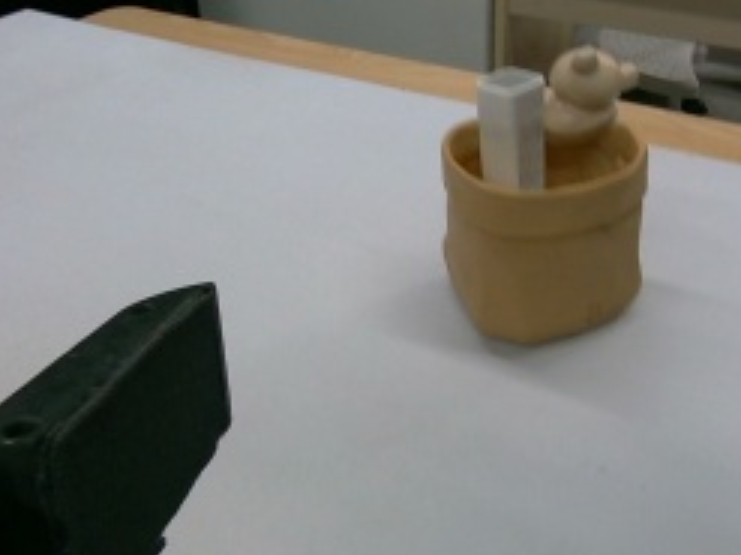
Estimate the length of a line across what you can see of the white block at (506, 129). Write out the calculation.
Real span: about 2.3 cm
Endpoints: (481, 129), (544, 129)
Span in the image = 544 - 481 = 63 px
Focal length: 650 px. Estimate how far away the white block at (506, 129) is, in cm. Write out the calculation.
Depth = focal length * real span / span in the image = 650 * 2.3 / 63 = 23.7 cm
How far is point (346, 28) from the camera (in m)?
1.61
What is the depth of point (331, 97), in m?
0.45
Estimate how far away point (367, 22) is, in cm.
158.1
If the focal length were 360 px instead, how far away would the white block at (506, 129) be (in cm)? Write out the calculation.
Depth = focal length * real span / span in the image = 360 * 2.3 / 63 = 13.1 cm
